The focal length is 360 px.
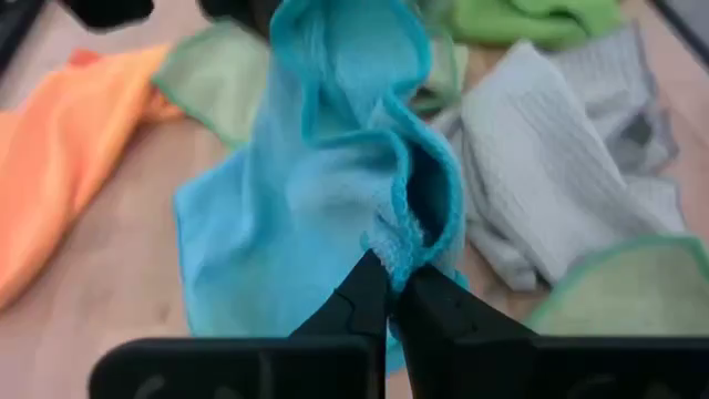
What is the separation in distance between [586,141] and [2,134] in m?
0.470

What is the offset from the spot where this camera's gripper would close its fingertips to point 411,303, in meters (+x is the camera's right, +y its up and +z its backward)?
(0.002, -0.003, 0.030)

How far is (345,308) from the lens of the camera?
6.7cm

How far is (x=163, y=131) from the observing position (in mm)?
345

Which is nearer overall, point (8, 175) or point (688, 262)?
point (688, 262)

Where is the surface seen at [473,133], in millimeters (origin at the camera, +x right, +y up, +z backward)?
(84, 50, -259)

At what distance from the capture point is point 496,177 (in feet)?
0.791

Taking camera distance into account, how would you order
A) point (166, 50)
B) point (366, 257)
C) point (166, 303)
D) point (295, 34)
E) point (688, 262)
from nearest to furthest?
point (366, 257)
point (295, 34)
point (688, 262)
point (166, 303)
point (166, 50)

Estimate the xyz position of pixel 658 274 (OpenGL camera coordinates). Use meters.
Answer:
(0.181, -0.043, -0.213)

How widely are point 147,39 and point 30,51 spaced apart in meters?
0.150

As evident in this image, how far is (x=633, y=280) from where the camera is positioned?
8.42 inches

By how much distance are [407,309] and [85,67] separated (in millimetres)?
429

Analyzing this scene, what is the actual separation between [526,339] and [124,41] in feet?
1.753

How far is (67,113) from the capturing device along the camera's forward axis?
0.322 m

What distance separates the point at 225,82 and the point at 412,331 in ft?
1.073

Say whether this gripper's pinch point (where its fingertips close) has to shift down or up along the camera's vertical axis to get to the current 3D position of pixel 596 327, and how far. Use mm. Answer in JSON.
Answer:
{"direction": "down", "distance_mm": 54}

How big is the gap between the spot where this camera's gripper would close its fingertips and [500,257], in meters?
0.141

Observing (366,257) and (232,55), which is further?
(232,55)

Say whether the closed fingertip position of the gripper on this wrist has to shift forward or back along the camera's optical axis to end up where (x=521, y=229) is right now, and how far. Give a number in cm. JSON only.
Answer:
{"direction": "forward", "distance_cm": 11.6}

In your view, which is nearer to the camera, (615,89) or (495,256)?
(495,256)

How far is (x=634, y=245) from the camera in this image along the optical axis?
224 mm

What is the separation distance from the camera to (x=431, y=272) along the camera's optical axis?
0.283 ft

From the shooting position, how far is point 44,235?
279 mm

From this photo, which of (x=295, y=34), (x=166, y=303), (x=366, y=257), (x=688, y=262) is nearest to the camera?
(x=366, y=257)

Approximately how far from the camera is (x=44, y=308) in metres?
0.265

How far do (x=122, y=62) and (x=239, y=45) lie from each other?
0.117 meters

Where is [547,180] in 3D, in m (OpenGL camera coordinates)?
(0.130, 0.016, -0.243)
